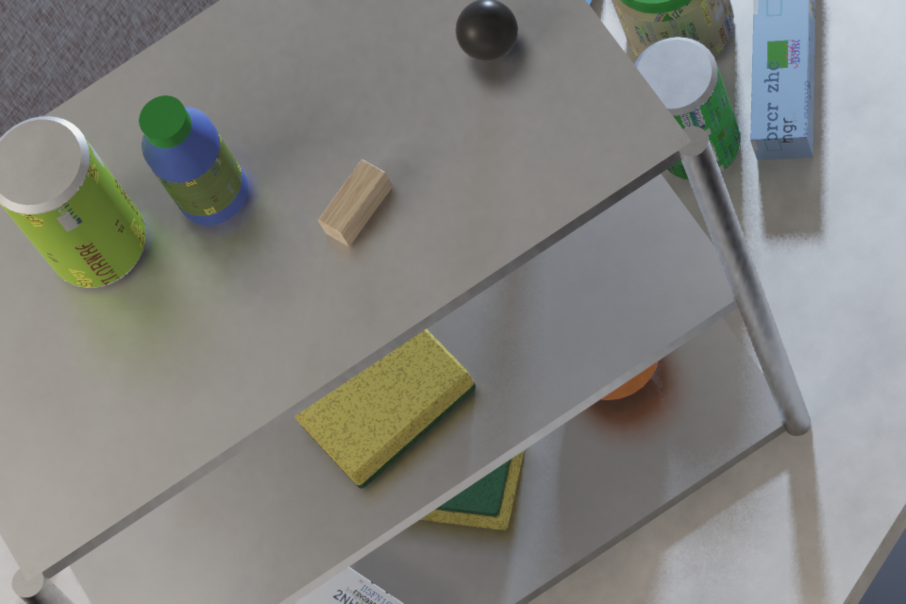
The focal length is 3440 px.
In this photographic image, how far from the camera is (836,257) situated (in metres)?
2.62

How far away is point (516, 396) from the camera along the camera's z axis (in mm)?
2361

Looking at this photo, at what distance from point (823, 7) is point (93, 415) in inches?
32.01

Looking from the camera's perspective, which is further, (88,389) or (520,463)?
(520,463)

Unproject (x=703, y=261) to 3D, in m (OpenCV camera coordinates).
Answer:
(0.173, -0.028, 2.369)

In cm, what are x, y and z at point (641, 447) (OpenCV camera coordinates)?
(14.1, 10.9, 258.2)

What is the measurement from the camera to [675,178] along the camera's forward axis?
105.48 inches

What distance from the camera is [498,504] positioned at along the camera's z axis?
2.55m

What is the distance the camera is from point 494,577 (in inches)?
101.08

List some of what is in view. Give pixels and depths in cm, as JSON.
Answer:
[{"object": "bottle", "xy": [192, 161], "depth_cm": 212.4}, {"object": "ball", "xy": [486, 30], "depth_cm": 216.3}]

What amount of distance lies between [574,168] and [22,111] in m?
1.22

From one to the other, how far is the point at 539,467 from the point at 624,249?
269mm

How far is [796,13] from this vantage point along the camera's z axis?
2671 millimetres

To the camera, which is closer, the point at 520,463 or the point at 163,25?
the point at 520,463

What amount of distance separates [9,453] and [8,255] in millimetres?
138

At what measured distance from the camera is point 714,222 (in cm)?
222.6

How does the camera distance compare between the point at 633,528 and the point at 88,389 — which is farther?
the point at 633,528

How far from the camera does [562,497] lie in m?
2.58
